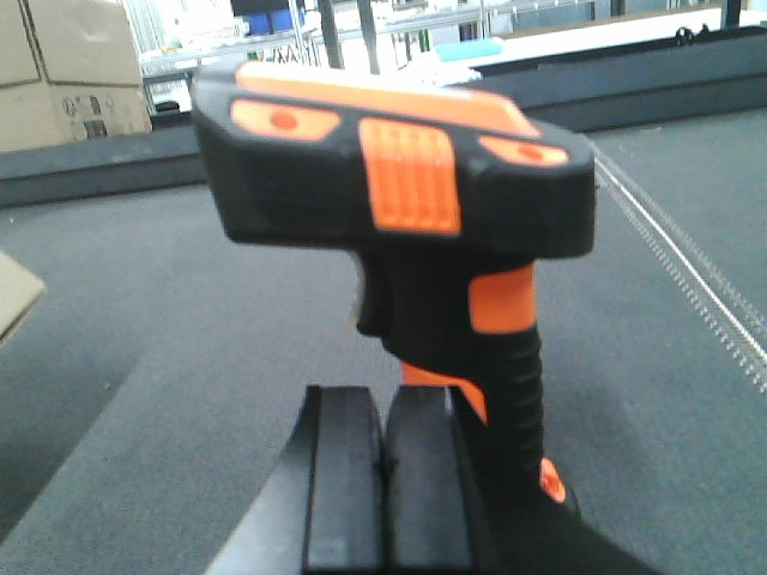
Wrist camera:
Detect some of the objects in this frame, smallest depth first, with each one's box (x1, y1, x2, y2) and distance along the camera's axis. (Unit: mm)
1. orange black handheld scanner: [193, 63, 594, 486], 136 mm
2. brown cardboard box: [0, 0, 151, 152], 862 mm

